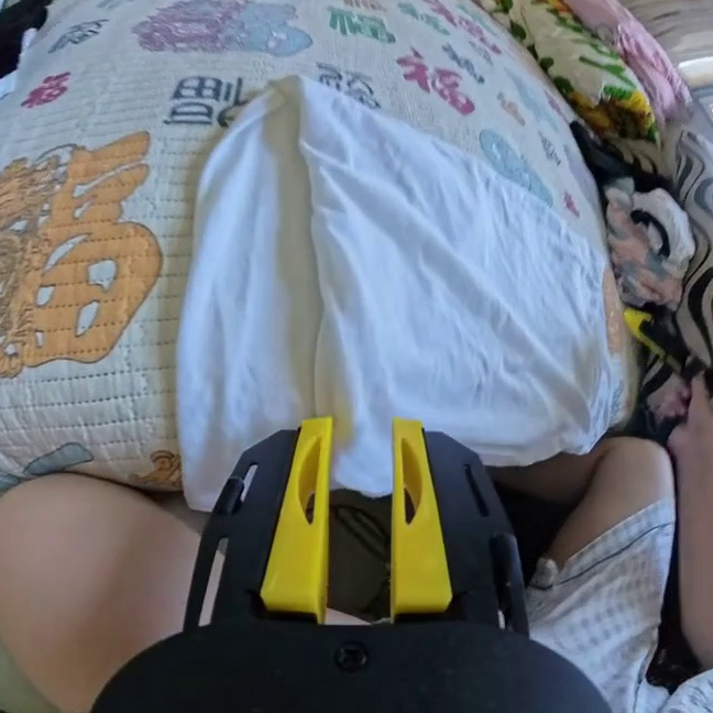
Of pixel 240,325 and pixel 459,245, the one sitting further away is pixel 459,245.
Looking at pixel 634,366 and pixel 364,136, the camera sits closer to pixel 364,136.
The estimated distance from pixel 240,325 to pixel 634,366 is 72.6 cm.
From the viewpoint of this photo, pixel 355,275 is 21.5 cm away.
